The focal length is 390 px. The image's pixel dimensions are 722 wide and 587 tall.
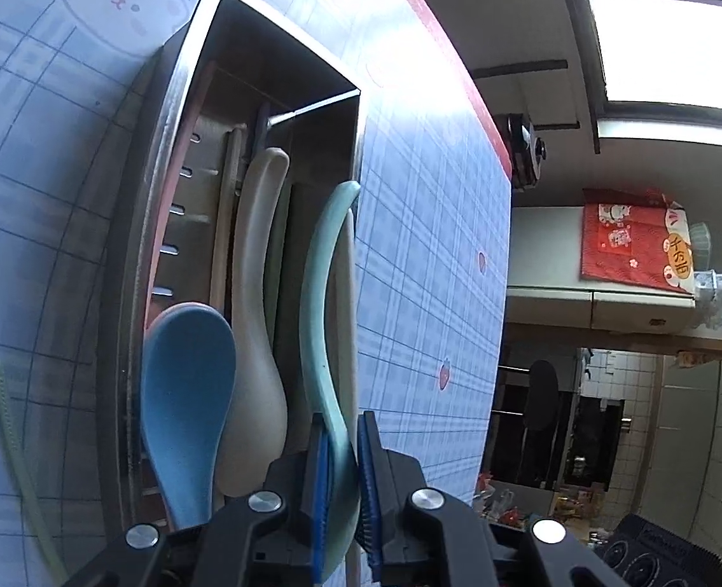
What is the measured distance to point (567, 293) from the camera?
61.08 inches

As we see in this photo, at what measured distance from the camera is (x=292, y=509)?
7.4cm

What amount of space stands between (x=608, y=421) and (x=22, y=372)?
12.686ft

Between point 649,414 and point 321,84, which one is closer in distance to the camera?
point 321,84

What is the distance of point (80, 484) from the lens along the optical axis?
0.097m

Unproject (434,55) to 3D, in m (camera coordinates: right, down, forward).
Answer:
(0.077, -0.243, 0.342)

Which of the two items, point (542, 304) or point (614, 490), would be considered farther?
point (614, 490)

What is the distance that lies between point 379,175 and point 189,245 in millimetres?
151

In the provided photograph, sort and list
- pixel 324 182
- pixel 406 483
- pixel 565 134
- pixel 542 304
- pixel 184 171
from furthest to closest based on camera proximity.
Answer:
pixel 542 304 → pixel 565 134 → pixel 324 182 → pixel 184 171 → pixel 406 483

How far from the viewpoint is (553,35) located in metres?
0.932

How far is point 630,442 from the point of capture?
2847 mm

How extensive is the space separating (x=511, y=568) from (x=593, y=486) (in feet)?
12.744

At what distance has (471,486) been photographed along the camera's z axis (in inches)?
18.36

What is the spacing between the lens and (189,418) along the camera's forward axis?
4.42 inches

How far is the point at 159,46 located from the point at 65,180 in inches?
2.69

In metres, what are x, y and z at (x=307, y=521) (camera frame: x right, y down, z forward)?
(-0.011, 0.047, 0.070)

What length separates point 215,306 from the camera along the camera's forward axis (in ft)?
0.476

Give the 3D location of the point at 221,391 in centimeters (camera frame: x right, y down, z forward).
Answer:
(-4.7, 3.2, 12.2)

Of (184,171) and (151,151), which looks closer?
(151,151)

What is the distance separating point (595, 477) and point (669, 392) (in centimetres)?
106.3

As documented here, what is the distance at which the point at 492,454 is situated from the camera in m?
3.258

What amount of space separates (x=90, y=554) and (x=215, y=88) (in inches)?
7.60

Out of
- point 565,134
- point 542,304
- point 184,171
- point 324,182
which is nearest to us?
point 184,171
